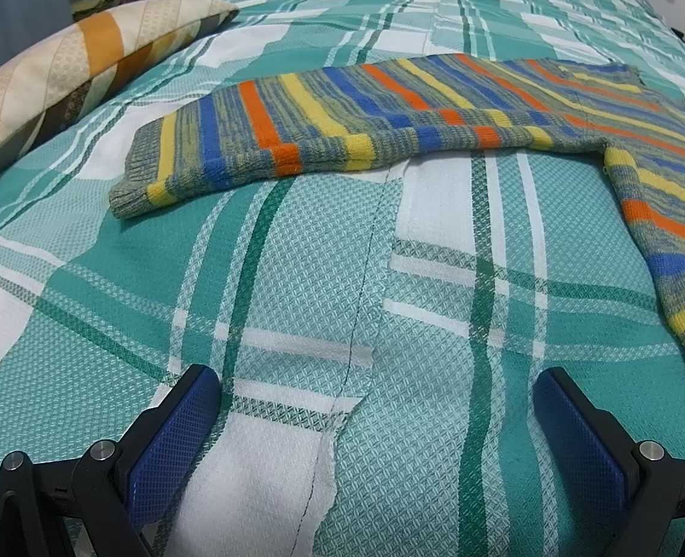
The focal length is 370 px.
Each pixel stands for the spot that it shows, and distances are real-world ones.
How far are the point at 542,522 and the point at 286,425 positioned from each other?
6.1 centimetres

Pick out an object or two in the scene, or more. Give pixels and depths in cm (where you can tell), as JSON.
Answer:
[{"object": "striped cream-and-orange pillow", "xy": [61, 74]}, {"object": "wide bed", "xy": [320, 286], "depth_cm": 10.5}]

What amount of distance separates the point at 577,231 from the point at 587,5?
4.056 ft

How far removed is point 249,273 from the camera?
10.9 centimetres

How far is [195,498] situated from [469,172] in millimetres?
141

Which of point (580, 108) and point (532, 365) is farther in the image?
point (580, 108)

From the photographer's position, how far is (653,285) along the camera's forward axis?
9.6 cm

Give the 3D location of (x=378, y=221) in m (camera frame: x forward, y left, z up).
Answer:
(0.120, -0.012, 0.019)

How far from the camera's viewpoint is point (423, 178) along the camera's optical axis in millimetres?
135

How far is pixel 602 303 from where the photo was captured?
0.093 meters

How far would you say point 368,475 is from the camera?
0.071 m

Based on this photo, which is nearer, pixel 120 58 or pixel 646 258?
pixel 646 258

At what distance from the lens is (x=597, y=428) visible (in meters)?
0.060

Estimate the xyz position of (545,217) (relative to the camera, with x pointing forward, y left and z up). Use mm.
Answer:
(119, -73, 22)

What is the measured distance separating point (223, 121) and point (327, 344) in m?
0.137

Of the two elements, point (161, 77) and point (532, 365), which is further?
point (161, 77)

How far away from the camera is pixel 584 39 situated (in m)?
0.350

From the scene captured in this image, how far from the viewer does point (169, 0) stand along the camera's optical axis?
0.300 metres
